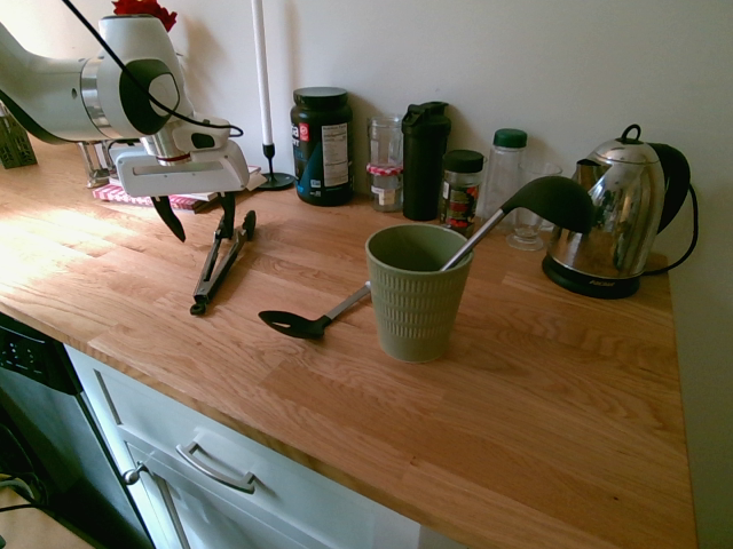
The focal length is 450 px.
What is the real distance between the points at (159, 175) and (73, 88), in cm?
19.6
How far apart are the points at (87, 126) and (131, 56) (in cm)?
9.8
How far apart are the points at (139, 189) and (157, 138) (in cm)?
11.8
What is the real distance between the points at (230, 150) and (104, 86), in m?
0.196
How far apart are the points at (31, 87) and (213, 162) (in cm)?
23.5
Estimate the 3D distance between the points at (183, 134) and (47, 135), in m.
0.162
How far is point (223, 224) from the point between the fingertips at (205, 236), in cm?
5.3
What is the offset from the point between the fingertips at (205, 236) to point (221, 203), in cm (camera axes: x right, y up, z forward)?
4.6, 5.0, -5.6
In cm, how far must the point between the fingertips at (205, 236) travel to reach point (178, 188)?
10.8
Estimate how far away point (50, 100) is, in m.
0.521
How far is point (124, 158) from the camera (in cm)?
68.4
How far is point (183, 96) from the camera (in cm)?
64.1
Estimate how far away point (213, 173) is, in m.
0.700
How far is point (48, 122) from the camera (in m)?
0.536
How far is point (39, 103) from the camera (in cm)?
52.2
